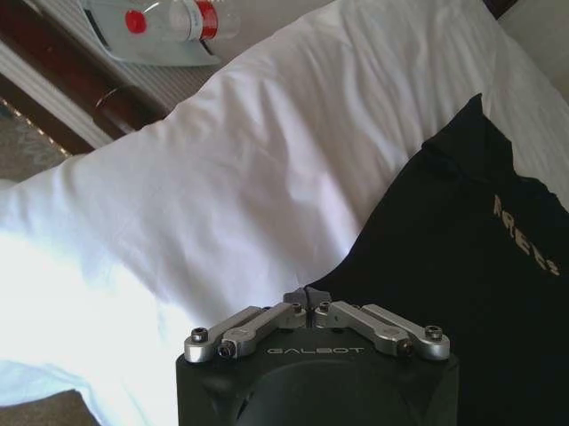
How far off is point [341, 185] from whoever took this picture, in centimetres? Around 36.3cm
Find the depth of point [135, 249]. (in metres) Around 0.244m
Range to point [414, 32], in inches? Around 30.4in
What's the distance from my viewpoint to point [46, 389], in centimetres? Around 28.5cm
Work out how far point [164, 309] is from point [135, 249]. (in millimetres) Around 46mm
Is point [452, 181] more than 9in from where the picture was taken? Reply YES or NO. YES
